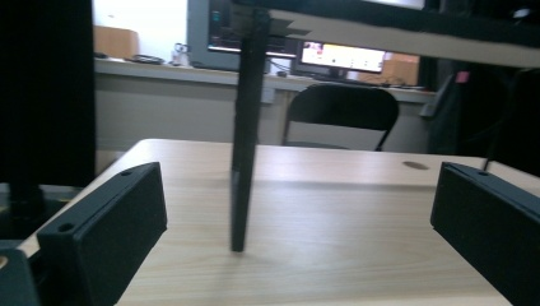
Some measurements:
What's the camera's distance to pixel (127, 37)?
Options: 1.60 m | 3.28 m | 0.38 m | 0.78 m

3.28 m

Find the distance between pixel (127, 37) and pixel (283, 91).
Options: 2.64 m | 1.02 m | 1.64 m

2.64 m

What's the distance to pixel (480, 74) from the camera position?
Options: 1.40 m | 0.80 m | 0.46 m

1.40 m

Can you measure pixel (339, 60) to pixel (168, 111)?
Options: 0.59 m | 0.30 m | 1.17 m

1.17 m

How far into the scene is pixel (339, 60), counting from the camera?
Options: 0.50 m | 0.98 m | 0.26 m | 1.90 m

1.90 m

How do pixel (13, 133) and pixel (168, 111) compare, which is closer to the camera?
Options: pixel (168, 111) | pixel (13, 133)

pixel (13, 133)

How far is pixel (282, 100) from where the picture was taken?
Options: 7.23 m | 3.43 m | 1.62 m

1.62 m

